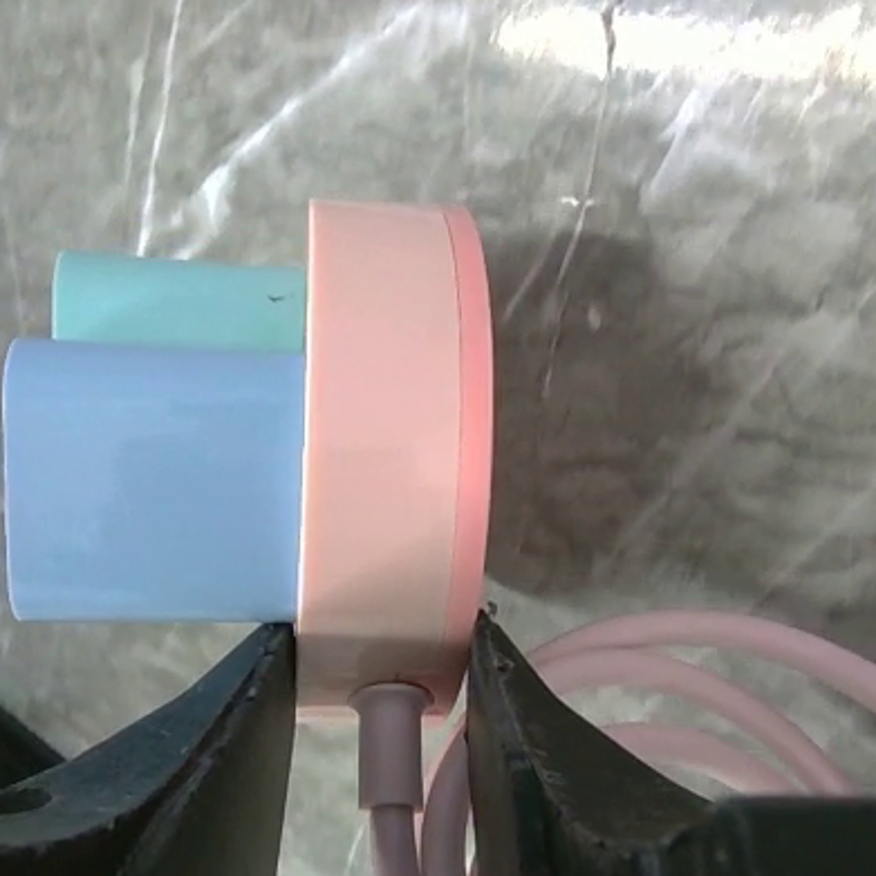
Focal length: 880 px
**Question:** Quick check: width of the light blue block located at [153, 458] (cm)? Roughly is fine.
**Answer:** 4 cm

